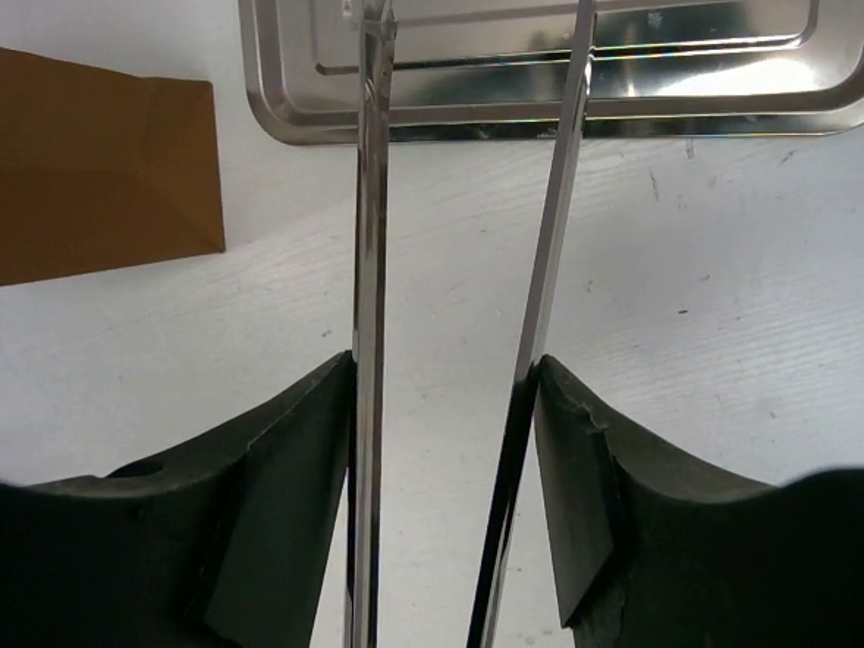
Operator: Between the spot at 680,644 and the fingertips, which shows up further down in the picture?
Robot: The spot at 680,644.
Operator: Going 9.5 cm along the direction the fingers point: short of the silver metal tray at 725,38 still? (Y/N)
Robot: Y.
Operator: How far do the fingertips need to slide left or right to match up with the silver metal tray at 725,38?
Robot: Right: 129 mm.
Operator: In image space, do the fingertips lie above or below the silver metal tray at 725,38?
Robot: Below.
